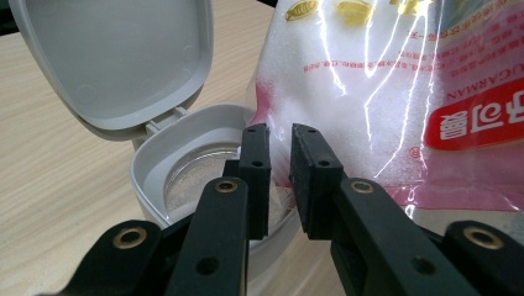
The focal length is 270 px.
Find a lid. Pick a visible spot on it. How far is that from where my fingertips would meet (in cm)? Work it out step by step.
Where the fingertips would meet: at (286, 152), depth ~ 11.2 cm
Lid: at (118, 62), depth ~ 11.3 cm
Forward = object depth - fingertip depth = 11.3 - 11.2 = 0.1 cm
Right of the fingertips ~ -7.1 cm
Down from the fingertips ~ -3.9 cm
Total distance = sqrt(forward**2 + right**2 + down**2) = sqrt(0.1**2 + (-7.1)**2 + (-3.9)**2) = 8.1 cm
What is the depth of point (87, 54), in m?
0.102
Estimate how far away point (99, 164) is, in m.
0.237
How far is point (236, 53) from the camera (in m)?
0.395
